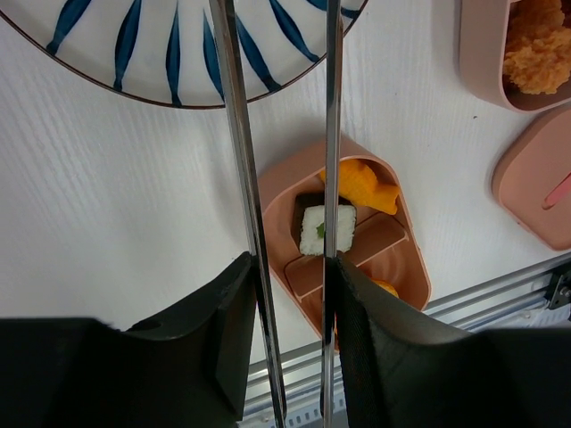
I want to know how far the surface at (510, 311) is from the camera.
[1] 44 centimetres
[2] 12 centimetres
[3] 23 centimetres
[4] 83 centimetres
[1]
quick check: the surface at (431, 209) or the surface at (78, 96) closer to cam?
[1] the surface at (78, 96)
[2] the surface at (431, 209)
[1]
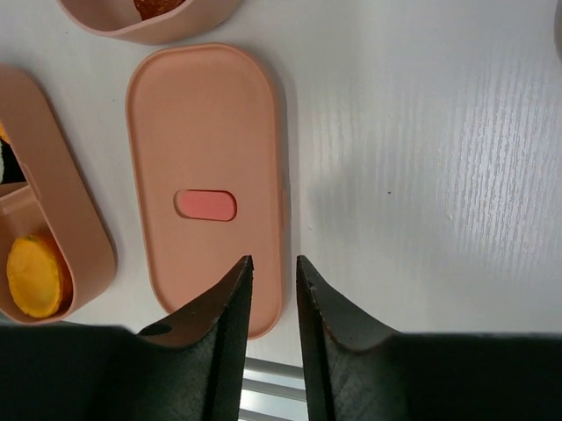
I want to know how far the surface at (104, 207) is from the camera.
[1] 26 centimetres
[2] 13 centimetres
[1]
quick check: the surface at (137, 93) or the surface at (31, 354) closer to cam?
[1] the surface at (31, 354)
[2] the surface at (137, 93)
[1]
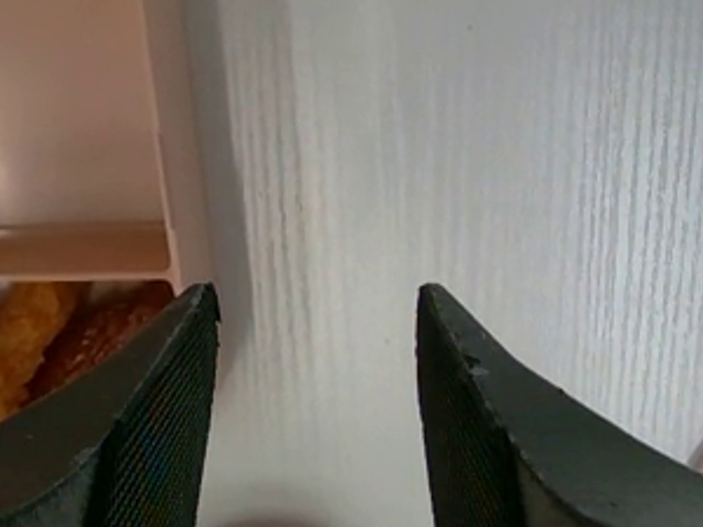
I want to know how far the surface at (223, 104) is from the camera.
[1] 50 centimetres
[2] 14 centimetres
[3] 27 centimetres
[3]
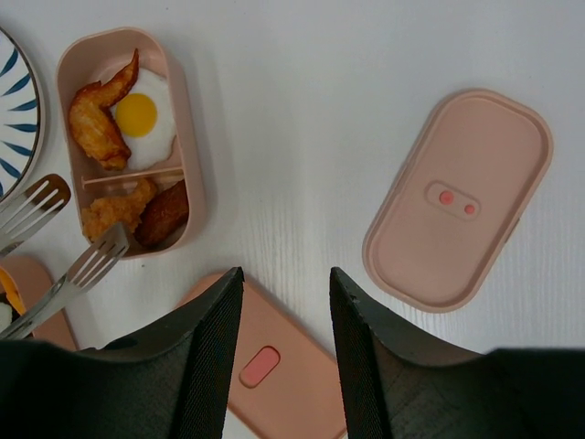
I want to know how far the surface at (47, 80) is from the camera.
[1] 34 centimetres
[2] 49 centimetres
[1]
